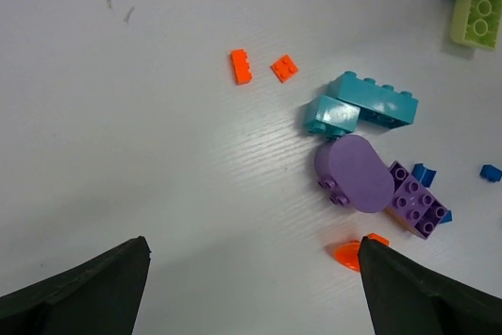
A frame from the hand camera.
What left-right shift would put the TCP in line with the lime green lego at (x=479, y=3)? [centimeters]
Probably 18.0 centimeters right.
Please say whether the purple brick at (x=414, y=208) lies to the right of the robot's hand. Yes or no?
yes
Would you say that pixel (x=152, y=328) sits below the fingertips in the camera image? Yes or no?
Yes.
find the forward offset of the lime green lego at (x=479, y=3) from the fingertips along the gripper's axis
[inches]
Approx. 9.1 inches.
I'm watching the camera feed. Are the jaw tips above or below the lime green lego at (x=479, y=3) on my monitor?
The jaw tips appear below the lime green lego at (x=479, y=3) in the frame.
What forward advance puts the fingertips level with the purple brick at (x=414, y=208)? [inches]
Something like 4.1 inches.
